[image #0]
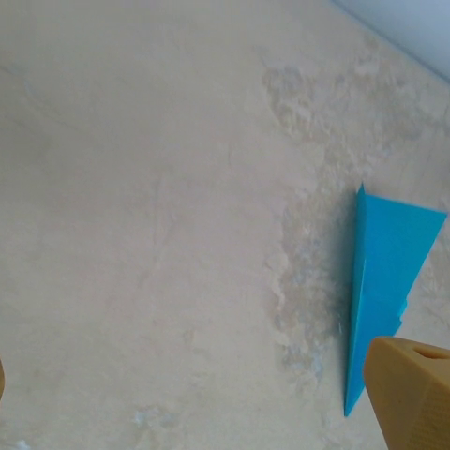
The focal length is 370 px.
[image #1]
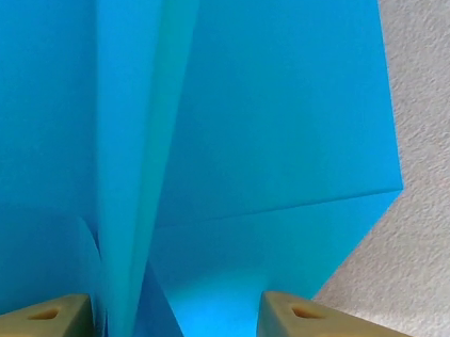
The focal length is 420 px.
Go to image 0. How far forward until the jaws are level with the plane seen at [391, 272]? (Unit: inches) 8 inches
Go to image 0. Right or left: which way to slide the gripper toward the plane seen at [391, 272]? Right
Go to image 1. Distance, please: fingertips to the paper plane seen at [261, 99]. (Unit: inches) 2 inches
